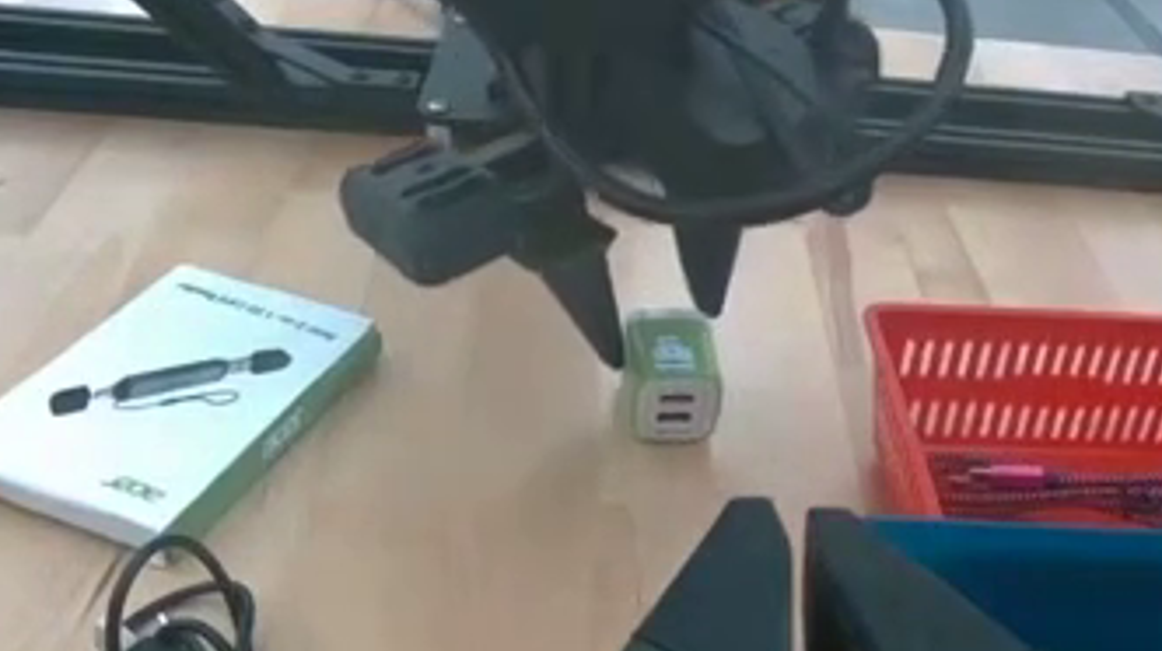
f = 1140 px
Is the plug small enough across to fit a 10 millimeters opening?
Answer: nope
